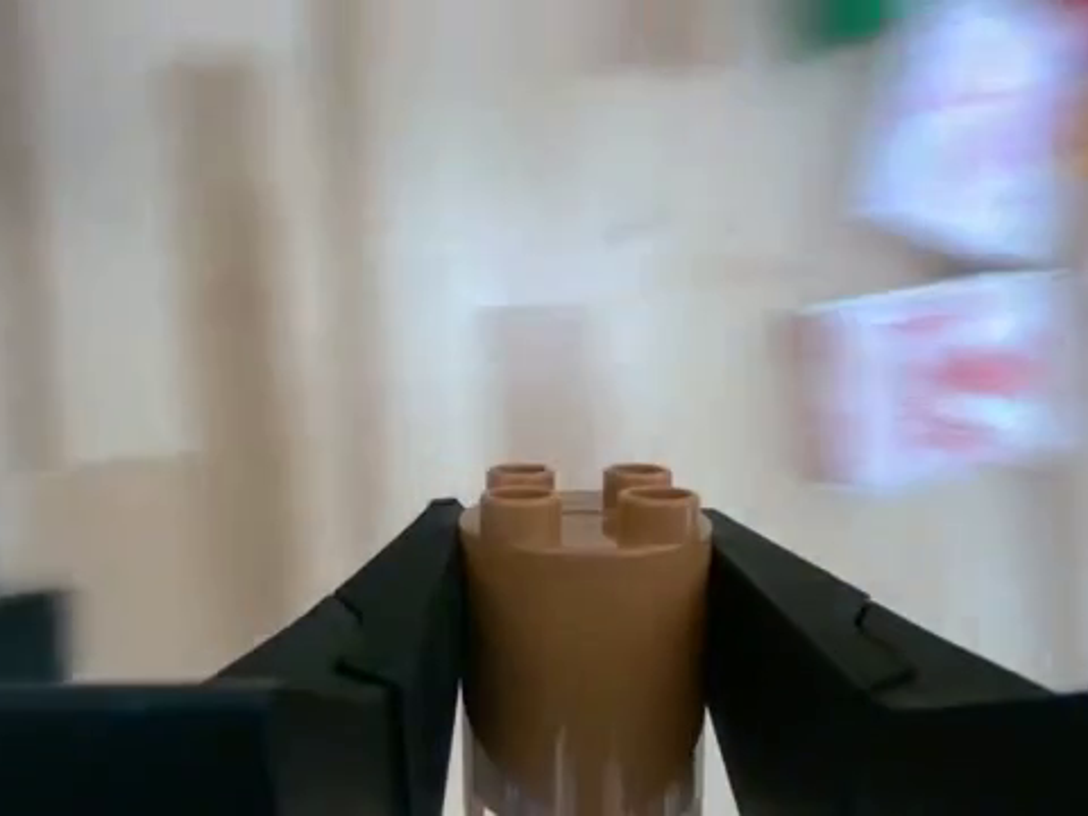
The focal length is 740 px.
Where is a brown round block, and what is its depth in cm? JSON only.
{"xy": [590, 624], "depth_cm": 7.9}
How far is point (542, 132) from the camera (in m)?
0.239
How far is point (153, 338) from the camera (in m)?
0.207
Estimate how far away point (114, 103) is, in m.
0.203
